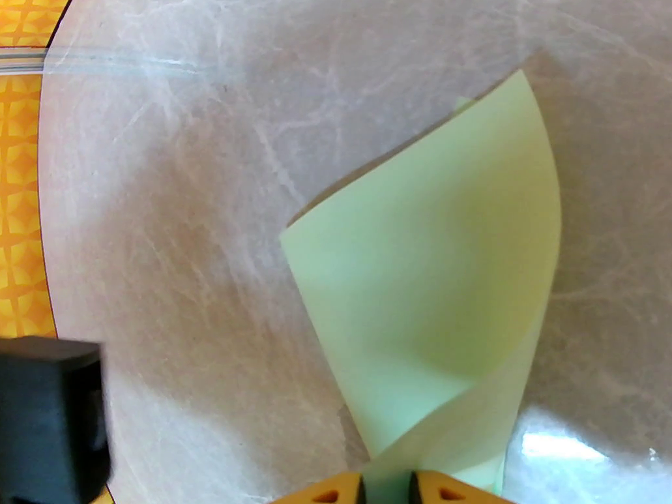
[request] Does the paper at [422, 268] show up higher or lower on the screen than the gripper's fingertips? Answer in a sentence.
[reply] The paper at [422, 268] is higher in the image.
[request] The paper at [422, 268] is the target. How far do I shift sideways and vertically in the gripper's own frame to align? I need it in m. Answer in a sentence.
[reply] Move 0.009 m right and 0.029 m up.
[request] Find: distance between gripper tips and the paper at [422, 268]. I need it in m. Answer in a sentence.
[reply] It's 0.054 m.
